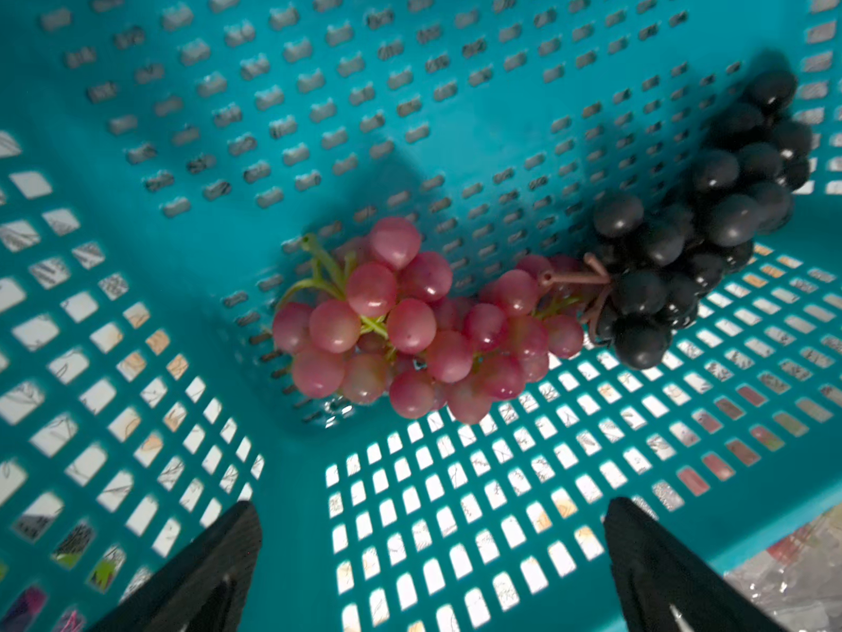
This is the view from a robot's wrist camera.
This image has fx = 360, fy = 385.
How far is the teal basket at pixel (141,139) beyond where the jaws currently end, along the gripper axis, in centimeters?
6.8 centimeters
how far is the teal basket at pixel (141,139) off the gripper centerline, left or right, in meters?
Left 0.095 meters
